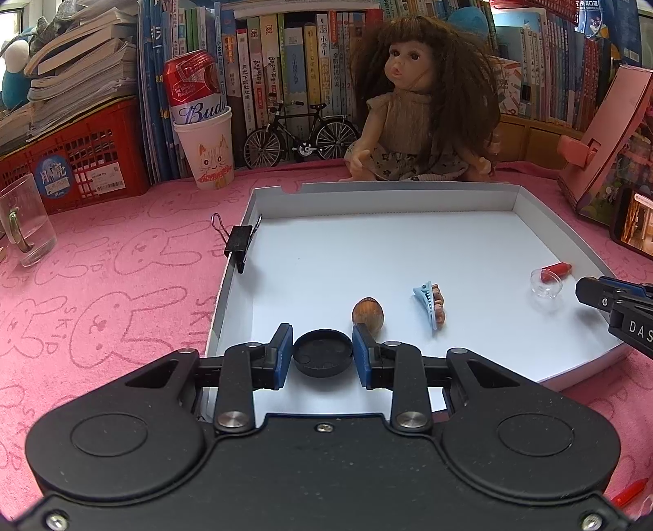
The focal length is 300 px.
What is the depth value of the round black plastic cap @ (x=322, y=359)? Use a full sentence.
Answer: Seen from the camera, the round black plastic cap @ (x=322, y=359) lies at a depth of 15.7 centimeters.
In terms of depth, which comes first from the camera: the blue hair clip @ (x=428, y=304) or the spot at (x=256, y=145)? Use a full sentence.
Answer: Measured from the camera, the closer of the blue hair clip @ (x=428, y=304) and the spot at (x=256, y=145) is the blue hair clip @ (x=428, y=304).
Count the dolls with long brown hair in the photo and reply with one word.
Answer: One
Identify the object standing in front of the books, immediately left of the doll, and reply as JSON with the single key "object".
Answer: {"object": "black model bicycle"}
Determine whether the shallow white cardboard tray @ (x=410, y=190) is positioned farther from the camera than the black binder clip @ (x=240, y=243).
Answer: yes
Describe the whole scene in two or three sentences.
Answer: A black two-jawed gripper reaches over a shallow white tray holding a few small objects, including a round black cap, a brown egg-shaped item and a light blue clip. The tray rests on a pink cloth with rabbit outlines. Behind it are a long-haired doll, a model bicycle, a red basket of papers and rows of books.
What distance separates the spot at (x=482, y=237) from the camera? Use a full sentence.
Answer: The spot at (x=482, y=237) appears at a camera distance of 27.0 centimeters.
